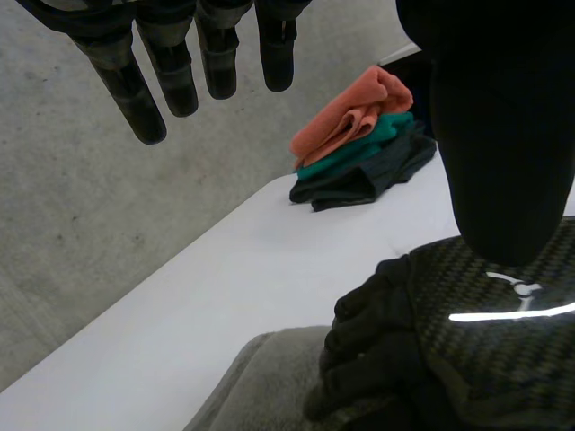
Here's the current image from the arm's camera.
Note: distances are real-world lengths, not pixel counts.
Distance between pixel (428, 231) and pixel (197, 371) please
They're about 31.1 cm apart.
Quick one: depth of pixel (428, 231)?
That's 43.4 cm.
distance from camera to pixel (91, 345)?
Around 52.7 cm.
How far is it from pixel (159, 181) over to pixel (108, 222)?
Around 13.7 cm.
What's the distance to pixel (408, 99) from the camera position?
60.7 cm, roughly.
